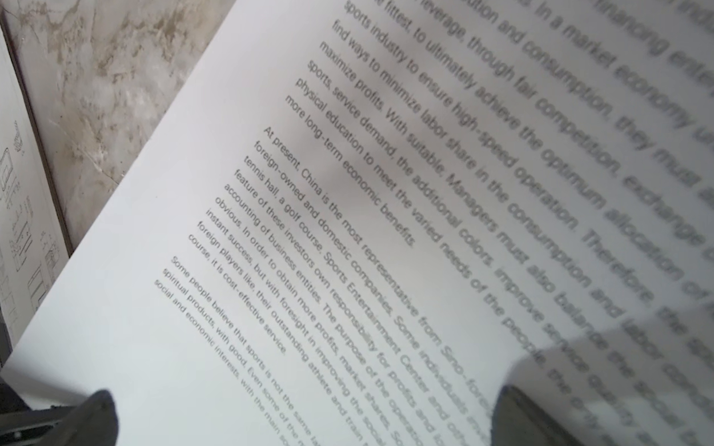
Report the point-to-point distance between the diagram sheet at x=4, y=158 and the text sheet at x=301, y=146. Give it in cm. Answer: Around 35 centimetres.
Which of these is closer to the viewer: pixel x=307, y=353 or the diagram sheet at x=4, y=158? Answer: Pixel x=307, y=353.
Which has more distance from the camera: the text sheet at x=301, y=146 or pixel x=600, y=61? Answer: The text sheet at x=301, y=146.
